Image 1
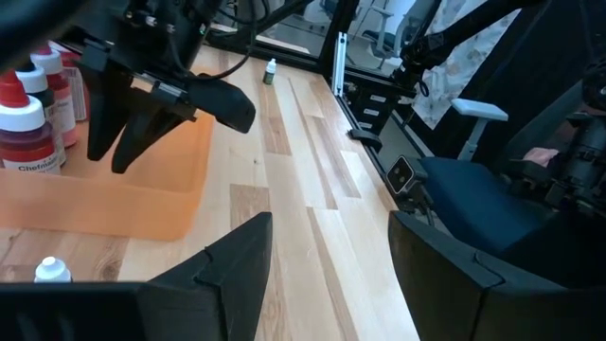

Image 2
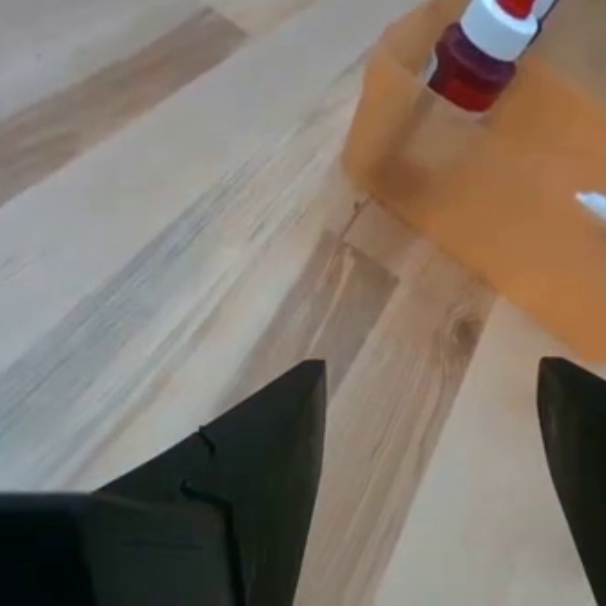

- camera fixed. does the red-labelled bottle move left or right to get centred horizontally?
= left
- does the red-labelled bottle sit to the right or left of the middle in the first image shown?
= left
